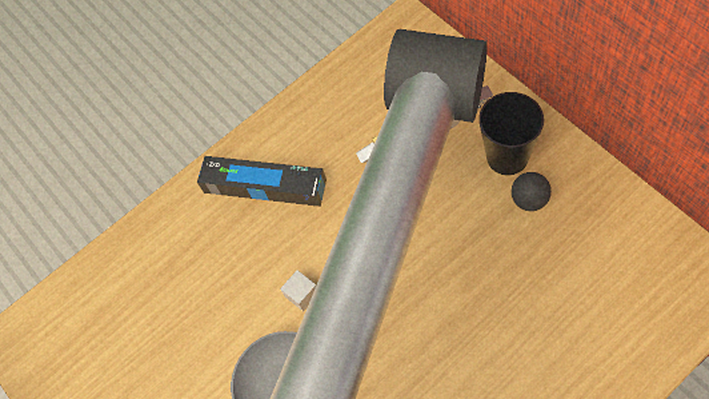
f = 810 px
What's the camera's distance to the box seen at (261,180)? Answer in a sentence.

Along the camera's viewing axis, the box seen at (261,180) is 119.7 cm out.

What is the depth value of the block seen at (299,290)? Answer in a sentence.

From the lens, the block seen at (299,290) is about 111.7 cm away.

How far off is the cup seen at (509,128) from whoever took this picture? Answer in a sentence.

The distance from the camera to the cup seen at (509,128) is 119.3 cm.

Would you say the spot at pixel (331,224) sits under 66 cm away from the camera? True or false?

False

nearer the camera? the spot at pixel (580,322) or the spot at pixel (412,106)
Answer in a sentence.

Of the spot at pixel (580,322) and the spot at pixel (412,106), the one in front from the camera's view is the spot at pixel (412,106).

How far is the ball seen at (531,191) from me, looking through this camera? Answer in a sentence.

The range from the camera to the ball seen at (531,191) is 111.9 cm.

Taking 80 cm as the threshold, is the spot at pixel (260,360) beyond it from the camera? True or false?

True

